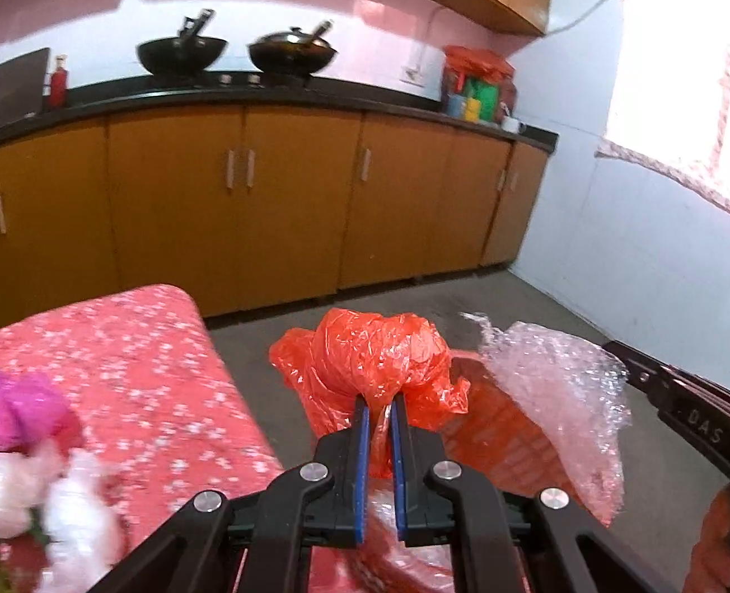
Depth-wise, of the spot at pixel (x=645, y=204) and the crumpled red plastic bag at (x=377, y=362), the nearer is the crumpled red plastic bag at (x=377, y=362).
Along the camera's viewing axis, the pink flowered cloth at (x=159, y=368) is 11.1 in out.
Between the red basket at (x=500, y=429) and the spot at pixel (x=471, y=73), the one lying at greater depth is the spot at pixel (x=471, y=73).
